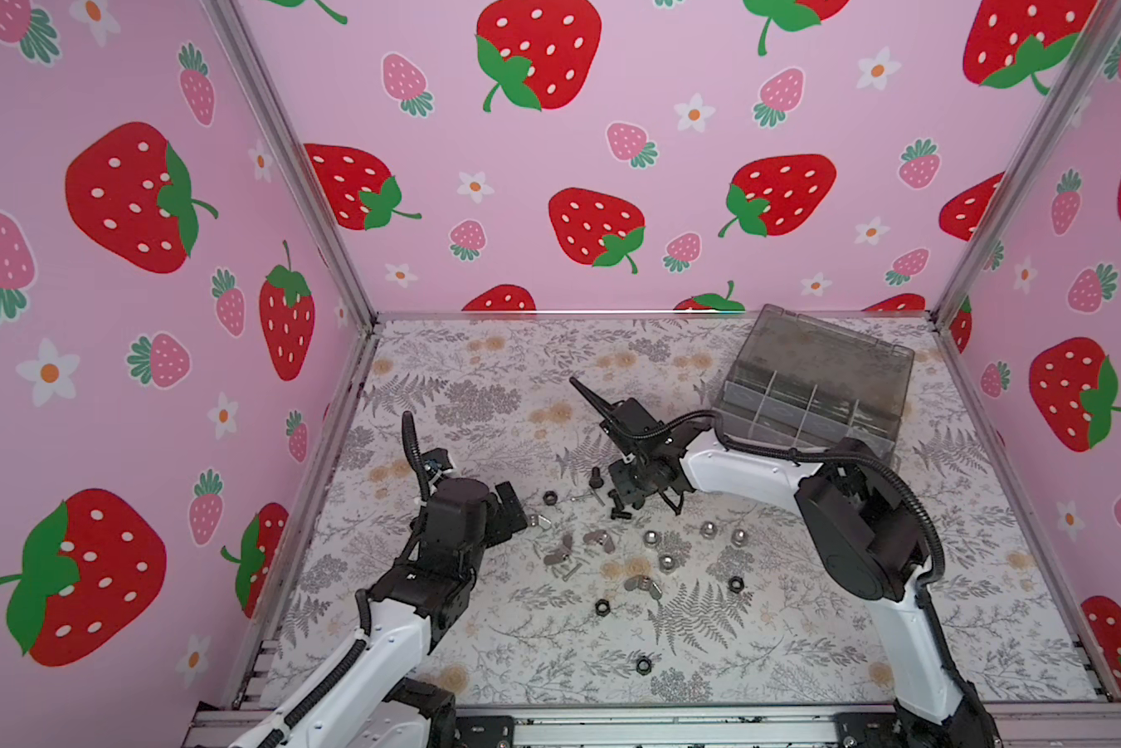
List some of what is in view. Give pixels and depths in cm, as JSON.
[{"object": "silver wing nut", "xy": [558, 554], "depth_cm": 90.6}]
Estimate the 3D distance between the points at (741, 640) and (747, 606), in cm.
4.8
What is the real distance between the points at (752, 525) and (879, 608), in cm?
37.3
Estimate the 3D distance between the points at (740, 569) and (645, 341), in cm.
47.8
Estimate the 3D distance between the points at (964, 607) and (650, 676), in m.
0.463
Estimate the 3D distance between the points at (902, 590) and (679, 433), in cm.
29.8
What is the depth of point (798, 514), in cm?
56.0
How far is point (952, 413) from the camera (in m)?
1.090
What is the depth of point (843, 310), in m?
1.278
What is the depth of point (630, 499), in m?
0.888
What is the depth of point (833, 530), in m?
0.541
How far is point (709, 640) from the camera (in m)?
0.842
